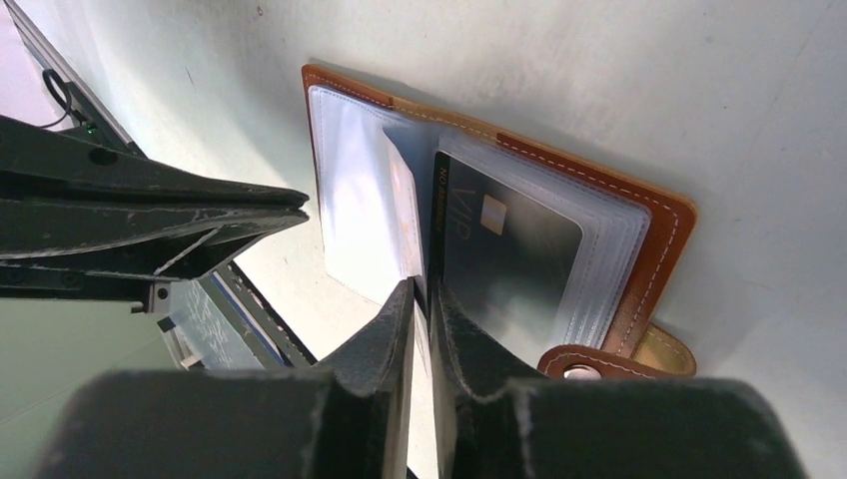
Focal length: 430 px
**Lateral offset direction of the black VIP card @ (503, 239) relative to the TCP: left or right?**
right

